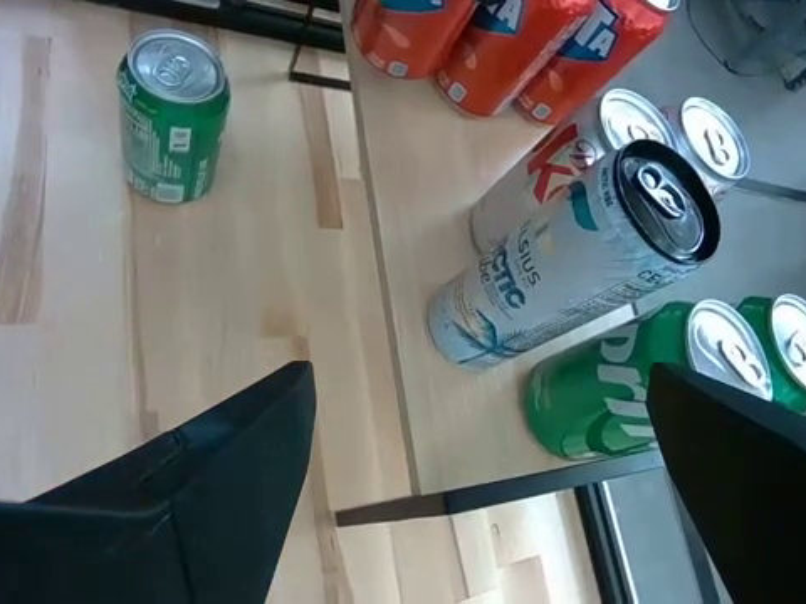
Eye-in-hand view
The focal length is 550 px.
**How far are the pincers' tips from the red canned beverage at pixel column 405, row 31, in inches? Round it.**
11 inches

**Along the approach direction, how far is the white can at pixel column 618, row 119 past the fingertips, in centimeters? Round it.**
19 centimeters

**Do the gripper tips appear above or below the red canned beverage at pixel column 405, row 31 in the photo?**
below

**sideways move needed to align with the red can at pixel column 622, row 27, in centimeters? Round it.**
10 centimeters right

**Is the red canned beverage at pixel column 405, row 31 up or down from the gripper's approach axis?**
up

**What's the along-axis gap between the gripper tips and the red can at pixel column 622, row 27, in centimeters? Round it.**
29 centimeters

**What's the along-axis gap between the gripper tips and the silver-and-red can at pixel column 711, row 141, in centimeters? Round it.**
22 centimeters

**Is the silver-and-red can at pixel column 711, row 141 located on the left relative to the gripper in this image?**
no

